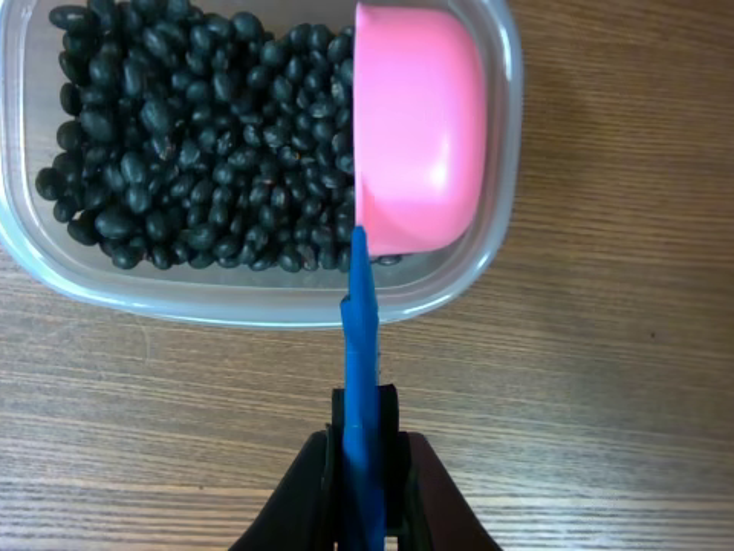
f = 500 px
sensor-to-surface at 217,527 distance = 23.9 centimetres
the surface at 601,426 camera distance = 24.7 centimetres
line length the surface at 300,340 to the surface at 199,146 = 9.7 centimetres
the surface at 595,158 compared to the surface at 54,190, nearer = the surface at 54,190
